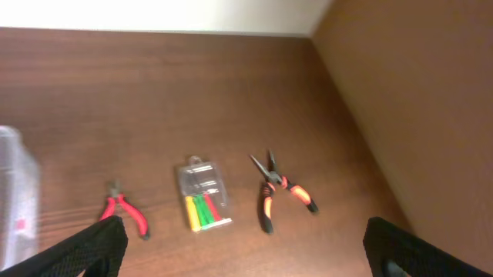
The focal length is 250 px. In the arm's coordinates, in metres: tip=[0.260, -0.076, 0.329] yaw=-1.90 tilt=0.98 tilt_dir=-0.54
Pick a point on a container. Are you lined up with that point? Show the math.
Container: at (19, 171)
Where the gripper would land if lowered straight down: (179, 266)
Gap right in the image ≈ -0.211 m
Gap up in the image ≈ 0.095 m
Image right, in the arm's axes = (cos(yaw), sin(yaw)) = (cos(-1.90), sin(-1.90)) = (-0.323, -0.946)
Image up, in the arm's axes = (-sin(yaw), cos(yaw)) = (0.946, -0.323)
Move = gap right × image right + gap up × image up = -0.211 × (-0.323, -0.946) + 0.095 × (0.946, -0.323) = (0.158, 0.169) m
Goal = tip + move = (0.260, -0.076) + (0.158, 0.169) = (0.418, 0.093) m
Distance to move = √(0.158² + 0.169²) = 0.231 m
Lined up (within 0.02 m)? 0.231 ≥ 0.02, so no
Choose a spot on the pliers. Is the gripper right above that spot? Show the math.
Pliers: at (274, 178)
Where the gripper would land if lowered straight down: (179, 266)
Gap right in the image ≈ 0.159 m
Gap up in the image ≈ 0.157 m
Image right, in the arm's axes = (cos(yaw), sin(yaw)) = (cos(-1.90), sin(-1.90)) = (-0.323, -0.946)
Image up, in the arm's axes = (-sin(yaw), cos(yaw)) = (0.946, -0.323)
Move = gap right × image right + gap up × image up = 0.159 × (-0.323, -0.946) + 0.157 × (0.946, -0.323) = (0.097, -0.201) m
Goal = tip + move = (0.260, -0.076) + (0.097, -0.201) = (0.357, -0.277) m
Distance to move = √(0.097² + (-0.201)²) = 0.223 m
Lined up (within 0.02 m)? 0.223 ≥ 0.02, so no
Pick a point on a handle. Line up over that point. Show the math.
Handle: at (134, 212)
Where the gripper would land if lowered straight down: (179, 266)
Gap right in the image ≈ -0.079 m
Gap up in the image ≈ 0.072 m
Image right, in the arm's axes = (cos(yaw), sin(yaw)) = (cos(-1.90), sin(-1.90)) = (-0.323, -0.946)
Image up, in the arm's axes = (-sin(yaw), cos(yaw)) = (0.946, -0.323)
Move = gap right × image right + gap up × image up = -0.079 × (-0.323, -0.946) + 0.072 × (0.946, -0.323) = (0.094, 0.051) m
Goal = tip + move = (0.260, -0.076) + (0.094, 0.051) = (0.354, -0.025) m
Distance to move = √(0.094² + 0.051²) = 0.107 m
Lined up already (within 0.02 m)? 0.107 ≥ 0.02, so no
